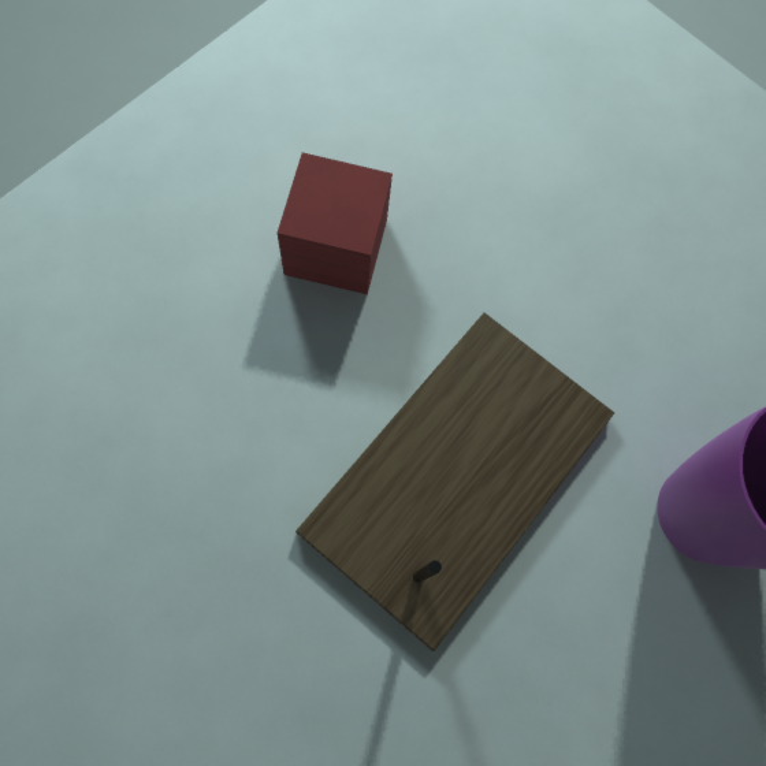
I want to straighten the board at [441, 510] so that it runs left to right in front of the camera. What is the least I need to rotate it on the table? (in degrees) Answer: 50°
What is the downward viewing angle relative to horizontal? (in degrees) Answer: 72°
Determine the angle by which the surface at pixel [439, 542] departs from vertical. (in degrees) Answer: 90°
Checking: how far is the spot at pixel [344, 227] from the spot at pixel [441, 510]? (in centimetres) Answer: 14.2 cm
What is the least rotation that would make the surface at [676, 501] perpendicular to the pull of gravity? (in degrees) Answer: 83°
